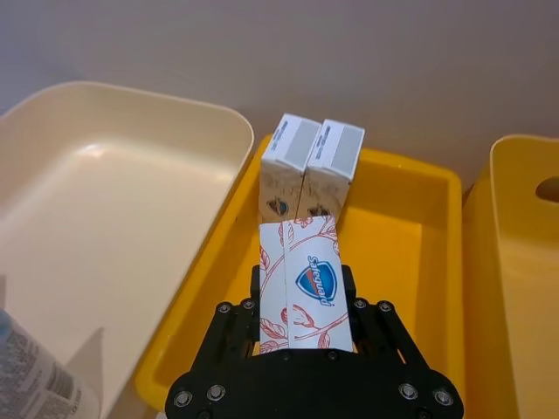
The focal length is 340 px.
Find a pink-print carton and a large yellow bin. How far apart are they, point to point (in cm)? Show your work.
Pink-print carton: pixel (317, 305), depth ≈ 13.8 cm
Large yellow bin: pixel (511, 209), depth ≈ 30.8 cm
Difference across the image ≈ 19.8 cm
Depth difference = 30.8 − 13.8 = 17.0 cm
Straight-line distance = √(difference across the image² + depth difference²) = √(19.8² + 17.0²) = 26.1 cm
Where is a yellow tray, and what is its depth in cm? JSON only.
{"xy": [398, 224], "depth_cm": 34.8}
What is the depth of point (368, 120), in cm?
30.7
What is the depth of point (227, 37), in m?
0.287
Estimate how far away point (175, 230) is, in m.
0.343
